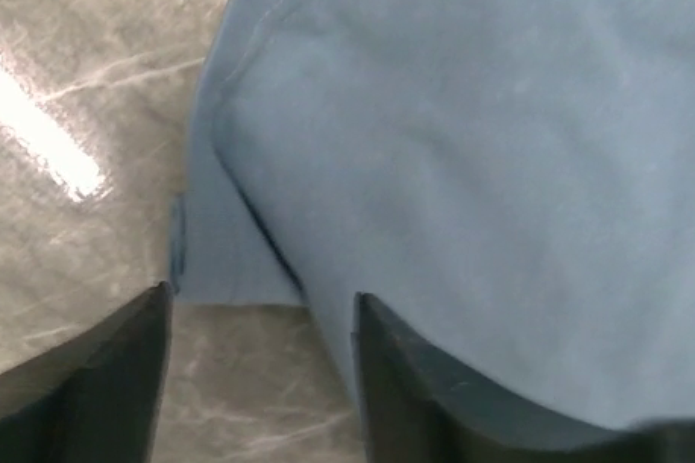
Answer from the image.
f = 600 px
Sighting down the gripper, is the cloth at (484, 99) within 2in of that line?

no

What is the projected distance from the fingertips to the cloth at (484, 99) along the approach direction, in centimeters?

about 6.9cm

